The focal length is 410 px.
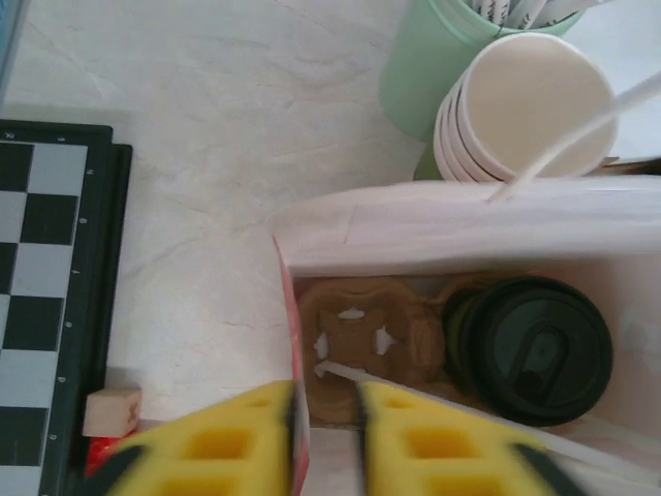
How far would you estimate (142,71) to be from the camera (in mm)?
376

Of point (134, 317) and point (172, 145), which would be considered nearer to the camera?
point (134, 317)

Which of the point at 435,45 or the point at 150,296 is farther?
the point at 150,296

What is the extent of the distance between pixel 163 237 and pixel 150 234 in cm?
1.2

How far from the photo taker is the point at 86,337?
0.303 metres

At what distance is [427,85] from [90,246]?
0.934 feet

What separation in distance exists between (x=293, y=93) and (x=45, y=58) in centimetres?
23.2

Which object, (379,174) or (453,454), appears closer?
(453,454)

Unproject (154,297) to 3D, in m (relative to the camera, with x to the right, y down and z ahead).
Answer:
(-0.145, 0.041, 0.345)

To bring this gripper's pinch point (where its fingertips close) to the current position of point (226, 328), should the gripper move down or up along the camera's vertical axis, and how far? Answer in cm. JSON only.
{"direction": "down", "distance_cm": 3.2}

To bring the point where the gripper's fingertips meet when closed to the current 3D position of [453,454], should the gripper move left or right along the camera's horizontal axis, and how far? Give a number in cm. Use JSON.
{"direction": "right", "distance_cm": 2.2}

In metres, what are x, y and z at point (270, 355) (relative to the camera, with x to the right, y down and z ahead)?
(-0.046, 0.090, 0.343)

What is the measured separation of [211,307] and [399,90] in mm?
243

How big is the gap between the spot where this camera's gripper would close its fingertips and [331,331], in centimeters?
23.5

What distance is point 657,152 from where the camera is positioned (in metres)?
0.346

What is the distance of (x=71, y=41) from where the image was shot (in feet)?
1.235

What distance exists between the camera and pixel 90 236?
310 mm

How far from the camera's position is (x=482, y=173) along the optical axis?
0.232 metres

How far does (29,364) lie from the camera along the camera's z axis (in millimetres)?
293

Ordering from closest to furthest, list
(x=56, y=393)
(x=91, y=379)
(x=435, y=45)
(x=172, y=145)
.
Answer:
(x=435, y=45) < (x=56, y=393) < (x=91, y=379) < (x=172, y=145)

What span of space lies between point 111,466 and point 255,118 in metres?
0.352

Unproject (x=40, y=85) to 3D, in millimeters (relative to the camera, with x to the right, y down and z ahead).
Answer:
(-261, -151, 368)

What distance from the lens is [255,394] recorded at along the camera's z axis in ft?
0.271

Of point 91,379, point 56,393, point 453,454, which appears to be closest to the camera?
point 453,454

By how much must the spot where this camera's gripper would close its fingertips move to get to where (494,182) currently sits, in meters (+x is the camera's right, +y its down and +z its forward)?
(0.097, -0.074, 0.140)

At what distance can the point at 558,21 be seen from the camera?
8.94 inches

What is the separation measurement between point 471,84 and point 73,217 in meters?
0.297
